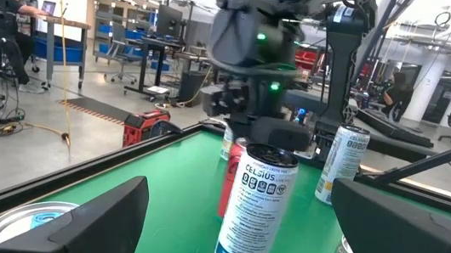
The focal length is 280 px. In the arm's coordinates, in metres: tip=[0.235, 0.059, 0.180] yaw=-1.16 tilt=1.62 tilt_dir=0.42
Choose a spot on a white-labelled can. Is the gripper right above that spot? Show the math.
White-labelled can: at (252, 215)
Going straight down, the gripper lands: below the image
Offset right in the image: about 0.042 m
Offset up in the image: about 0.126 m
Image right, in the arm's axes = (cos(yaw), sin(yaw)) = (cos(-1.16), sin(-1.16)) = (0.399, -0.917)
Image up, in the arm's axes = (-sin(yaw), cos(yaw)) = (0.917, 0.399)
Move = offset right * image right + offset up * image up = 0.042 * (0.399, -0.917) + 0.126 * (0.917, 0.399) = (0.132, 0.012) m
Target = tip + move = (0.235, 0.059) + (0.132, 0.012) = (0.367, 0.071) m
Length of the move = sqrt(0.132^2 + 0.012^2) = 0.133 m
Lined up (within 0.02 m)? 0.133 >= 0.02, so no
